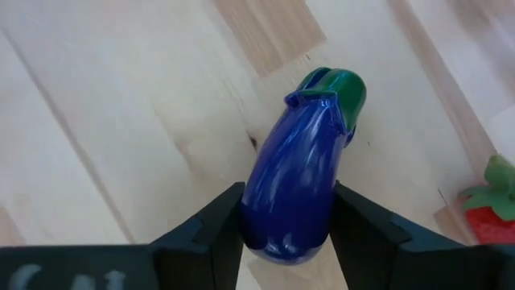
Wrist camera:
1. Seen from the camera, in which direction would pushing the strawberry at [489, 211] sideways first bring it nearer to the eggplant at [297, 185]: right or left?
left
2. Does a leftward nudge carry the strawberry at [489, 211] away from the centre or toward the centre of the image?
toward the centre
